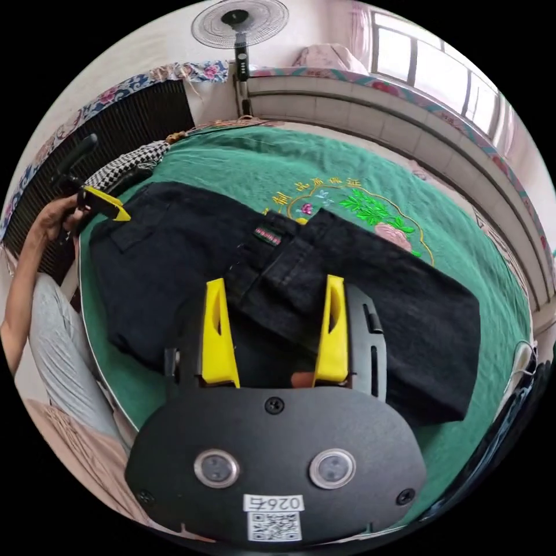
* **depth at pixel column 202, row 154:** 542 millimetres.
* **measured depth of pixel column 343, row 152:** 447 millimetres.
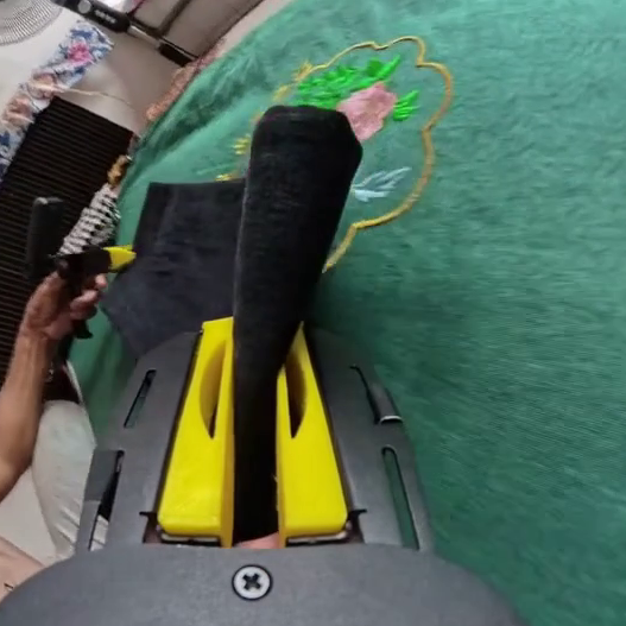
* **depth at pixel column 78, row 444:** 567 millimetres.
* **measured depth of pixel column 399, row 90:** 286 millimetres.
